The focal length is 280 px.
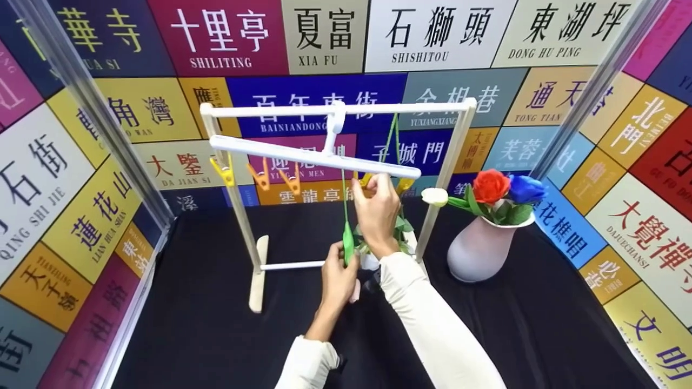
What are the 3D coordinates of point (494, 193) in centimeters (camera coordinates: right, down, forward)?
(29.7, -1.1, 54.4)

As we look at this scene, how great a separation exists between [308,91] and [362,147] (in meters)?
0.23

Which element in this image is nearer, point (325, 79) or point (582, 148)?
point (325, 79)

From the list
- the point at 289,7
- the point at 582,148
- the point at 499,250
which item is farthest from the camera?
the point at 582,148

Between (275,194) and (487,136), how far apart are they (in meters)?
0.67

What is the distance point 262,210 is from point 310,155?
1.629ft

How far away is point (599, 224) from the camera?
767 millimetres

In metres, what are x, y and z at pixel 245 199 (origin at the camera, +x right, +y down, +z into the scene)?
(-0.303, 0.001, 0.925)

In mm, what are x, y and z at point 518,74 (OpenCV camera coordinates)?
(446, -310, 711)

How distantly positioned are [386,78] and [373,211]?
0.36 meters

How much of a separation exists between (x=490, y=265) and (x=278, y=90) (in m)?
0.65

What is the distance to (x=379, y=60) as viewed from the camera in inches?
25.01

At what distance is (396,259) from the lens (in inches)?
17.78

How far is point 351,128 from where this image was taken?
774 mm

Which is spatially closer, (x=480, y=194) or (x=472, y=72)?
(x=480, y=194)

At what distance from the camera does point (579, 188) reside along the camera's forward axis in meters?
0.82

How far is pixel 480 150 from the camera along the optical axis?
87.9cm

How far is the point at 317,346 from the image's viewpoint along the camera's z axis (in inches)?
18.10

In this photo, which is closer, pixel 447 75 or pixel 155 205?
pixel 447 75

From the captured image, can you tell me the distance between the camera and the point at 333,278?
52.8 centimetres

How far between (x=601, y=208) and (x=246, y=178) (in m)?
1.00

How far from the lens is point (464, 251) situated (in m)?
0.66

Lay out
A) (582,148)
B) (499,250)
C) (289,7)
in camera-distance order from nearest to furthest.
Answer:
(289,7), (499,250), (582,148)
